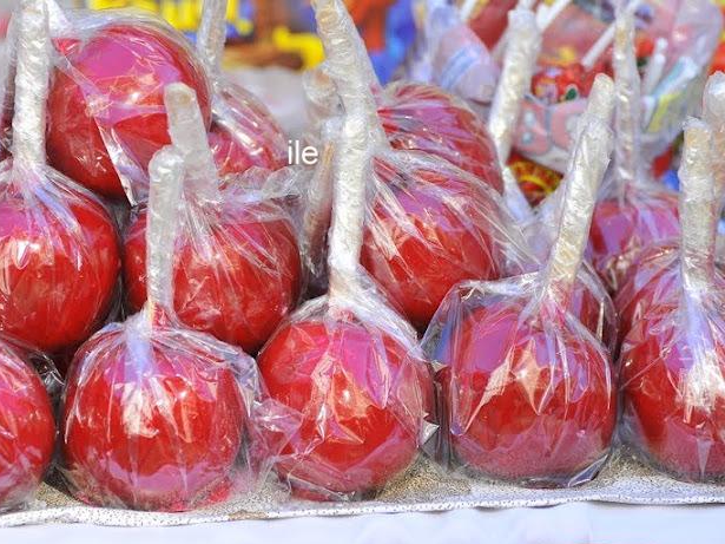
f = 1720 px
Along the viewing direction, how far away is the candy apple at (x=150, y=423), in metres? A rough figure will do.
0.67 metres
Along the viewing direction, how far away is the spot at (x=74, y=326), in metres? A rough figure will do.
0.71 metres
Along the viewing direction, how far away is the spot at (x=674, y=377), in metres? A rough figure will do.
0.72 metres
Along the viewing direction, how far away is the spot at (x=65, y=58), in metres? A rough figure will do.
0.73 metres
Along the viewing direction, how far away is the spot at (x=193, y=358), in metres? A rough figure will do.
0.69 metres
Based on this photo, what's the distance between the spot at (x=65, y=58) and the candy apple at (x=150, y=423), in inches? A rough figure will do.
6 inches
